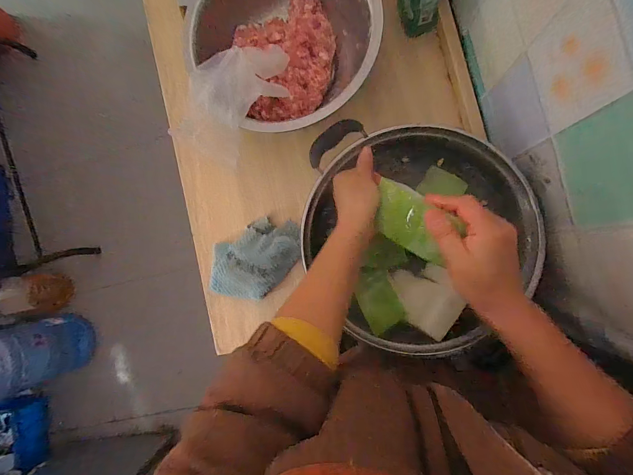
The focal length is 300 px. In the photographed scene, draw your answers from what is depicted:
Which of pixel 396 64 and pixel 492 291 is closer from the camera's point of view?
pixel 492 291

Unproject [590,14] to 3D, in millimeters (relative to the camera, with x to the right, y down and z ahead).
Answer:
(222, -181, 244)

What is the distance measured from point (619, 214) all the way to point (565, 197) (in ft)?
0.196

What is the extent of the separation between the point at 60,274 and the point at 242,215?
4.272 feet

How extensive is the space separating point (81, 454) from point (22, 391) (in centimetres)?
37.1

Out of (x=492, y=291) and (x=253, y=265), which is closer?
(x=492, y=291)

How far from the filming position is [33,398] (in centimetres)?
130.3

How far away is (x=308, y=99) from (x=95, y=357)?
164.1cm

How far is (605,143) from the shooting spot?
25.6 centimetres

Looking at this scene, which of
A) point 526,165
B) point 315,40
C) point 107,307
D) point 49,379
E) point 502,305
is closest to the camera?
point 502,305

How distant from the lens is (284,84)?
448mm

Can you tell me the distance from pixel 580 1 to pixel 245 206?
0.456 m

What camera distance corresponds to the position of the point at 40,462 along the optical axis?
4.063 feet

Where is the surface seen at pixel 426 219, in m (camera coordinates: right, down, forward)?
(0.106, -0.017, 0.289)

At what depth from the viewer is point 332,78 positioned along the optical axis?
49.8cm

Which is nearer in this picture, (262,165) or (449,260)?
(449,260)

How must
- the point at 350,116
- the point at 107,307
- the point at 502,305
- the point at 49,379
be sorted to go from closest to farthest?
1. the point at 502,305
2. the point at 350,116
3. the point at 49,379
4. the point at 107,307

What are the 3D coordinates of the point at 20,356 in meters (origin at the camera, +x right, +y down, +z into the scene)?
(-1.173, 0.470, 1.194)

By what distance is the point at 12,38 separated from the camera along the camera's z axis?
138.9 cm

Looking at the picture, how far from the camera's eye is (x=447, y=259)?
27.5 centimetres

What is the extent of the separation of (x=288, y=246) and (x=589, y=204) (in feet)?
1.171

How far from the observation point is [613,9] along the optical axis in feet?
0.738

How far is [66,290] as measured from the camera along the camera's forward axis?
1359 mm
